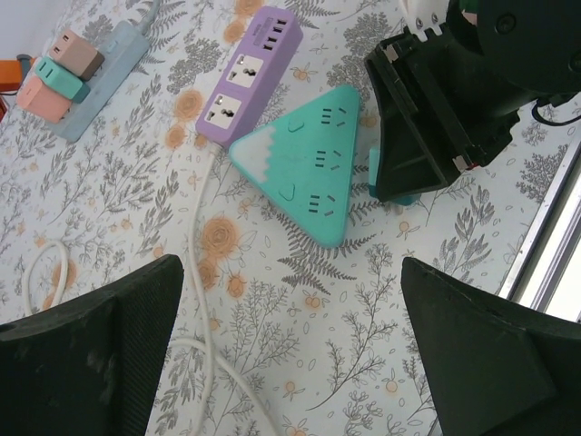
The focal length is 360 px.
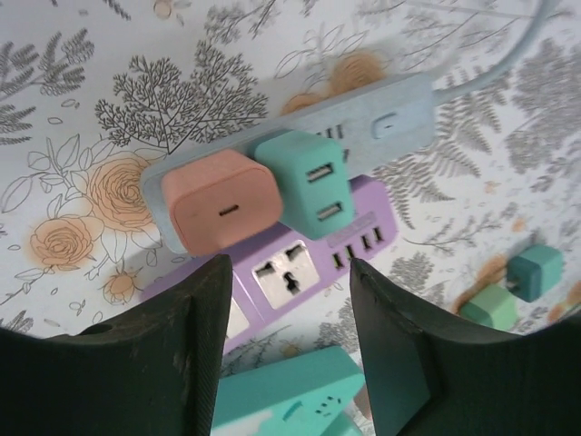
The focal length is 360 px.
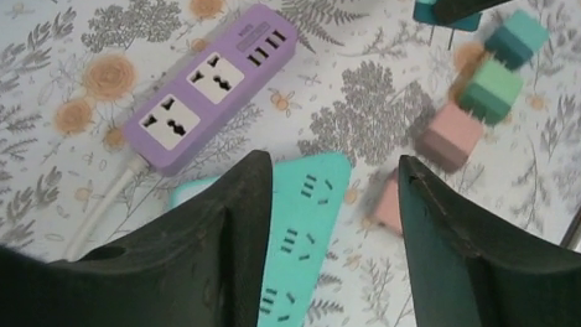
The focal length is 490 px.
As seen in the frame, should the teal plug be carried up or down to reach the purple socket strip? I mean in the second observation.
down

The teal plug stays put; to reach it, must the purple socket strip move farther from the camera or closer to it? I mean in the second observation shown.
closer

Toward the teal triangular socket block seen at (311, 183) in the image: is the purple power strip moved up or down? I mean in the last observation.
down

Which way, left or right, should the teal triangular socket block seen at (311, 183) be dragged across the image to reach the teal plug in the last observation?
right

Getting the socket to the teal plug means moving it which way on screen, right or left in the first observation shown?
left

